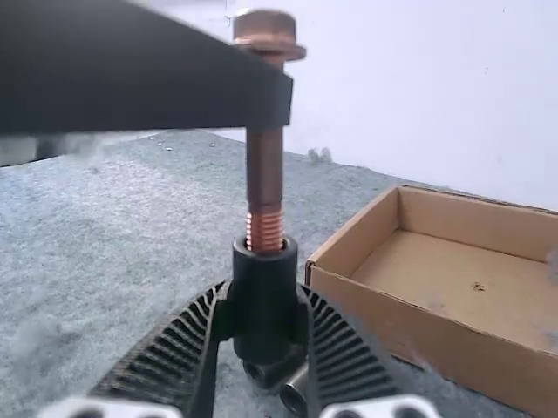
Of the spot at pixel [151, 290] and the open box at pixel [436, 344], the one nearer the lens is the open box at pixel [436, 344].
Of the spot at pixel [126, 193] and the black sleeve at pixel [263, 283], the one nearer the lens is the black sleeve at pixel [263, 283].
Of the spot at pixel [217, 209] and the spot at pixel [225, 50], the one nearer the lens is the spot at pixel [225, 50].
